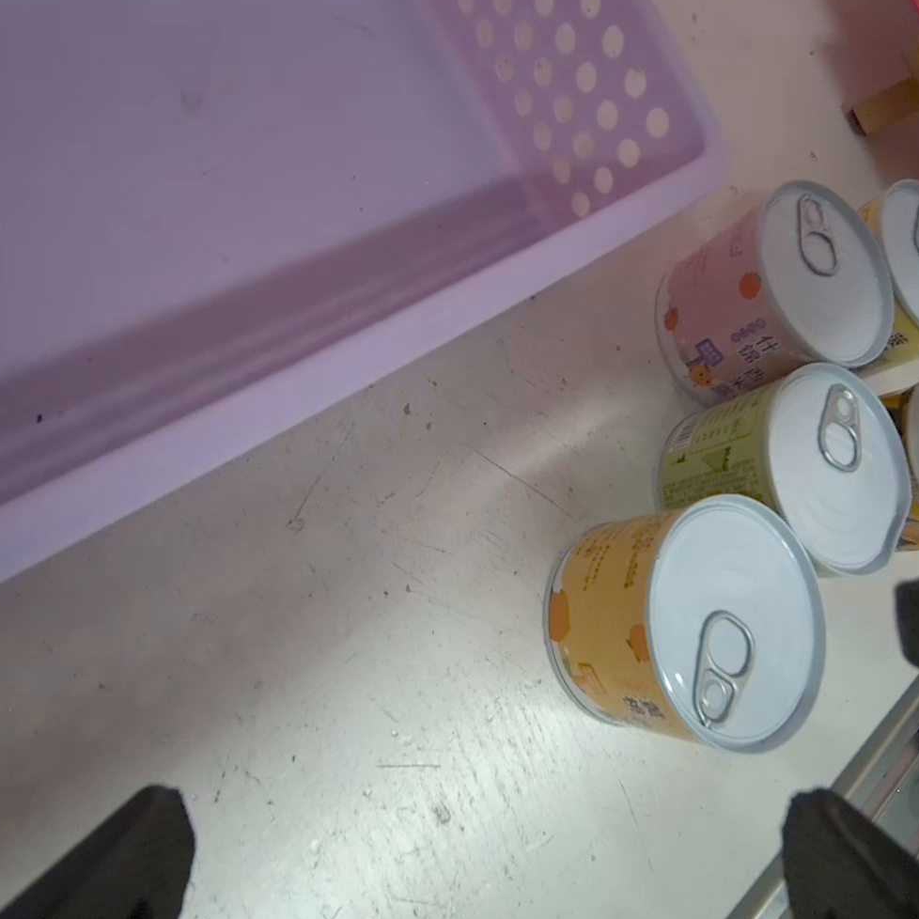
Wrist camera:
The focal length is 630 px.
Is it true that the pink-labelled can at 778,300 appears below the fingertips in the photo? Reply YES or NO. NO
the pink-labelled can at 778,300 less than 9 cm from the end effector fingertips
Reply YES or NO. NO
